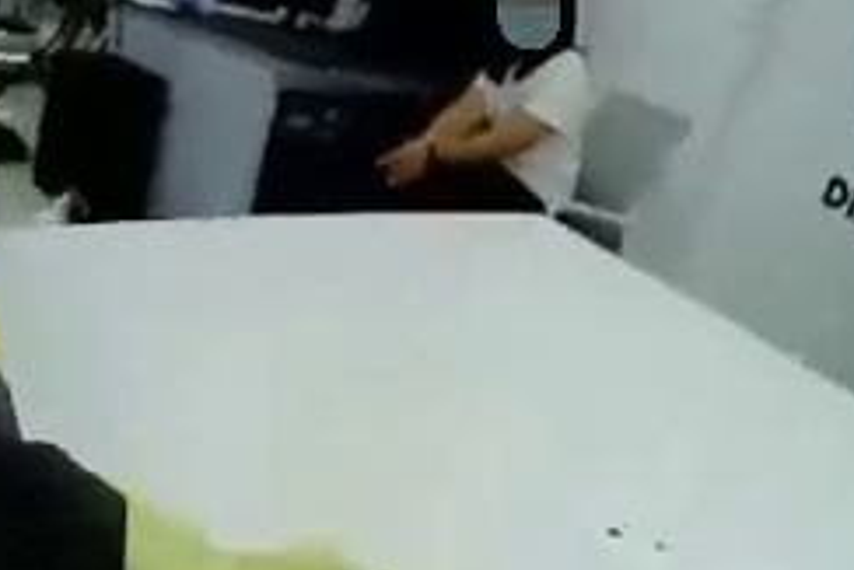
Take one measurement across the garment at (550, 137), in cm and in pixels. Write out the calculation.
Physical span ≈ 37.8 cm
Edges: (529, 70), (570, 197)
Span in the image = √((570 - 529)² + (197 - 70)²) = 133 px
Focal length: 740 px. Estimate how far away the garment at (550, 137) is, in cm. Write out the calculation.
Depth = focal length × physical span / span in the image = 740 × 37.8 / 133 = 210.3 cm
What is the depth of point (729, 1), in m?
2.12
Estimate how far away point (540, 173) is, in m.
2.03
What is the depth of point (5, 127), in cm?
282.8
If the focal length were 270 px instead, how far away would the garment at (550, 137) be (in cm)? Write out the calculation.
Depth = focal length × physical span / span in the image = 270 × 37.8 / 133 = 76.7 cm
